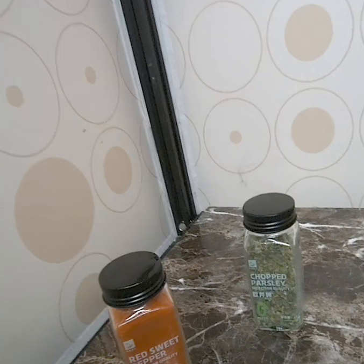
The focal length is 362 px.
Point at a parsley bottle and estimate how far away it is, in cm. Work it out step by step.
Location: (273, 274)
Edges: (268, 192), (279, 330)
Apparent size = √((279 − 268)² + (330 − 192)²) = 138 px
Real size ≈ 11.1 cm
Depth = focal length × real size ÷ apparent size = 362 × 11.1 ÷ 138 = 29.1 cm
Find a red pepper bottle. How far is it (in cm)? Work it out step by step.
Location: (153, 341)
Edges: (117, 341), (179, 322)
Apparent size = √((179 − 117)² + (341 − 322)²) = 65 px
Real size ≈ 4.1 cm
Depth = focal length × real size ÷ apparent size = 362 × 4.1 ÷ 65 = 22.8 cm
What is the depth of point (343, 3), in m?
0.418
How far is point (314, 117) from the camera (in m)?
0.487
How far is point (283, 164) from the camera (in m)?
0.529
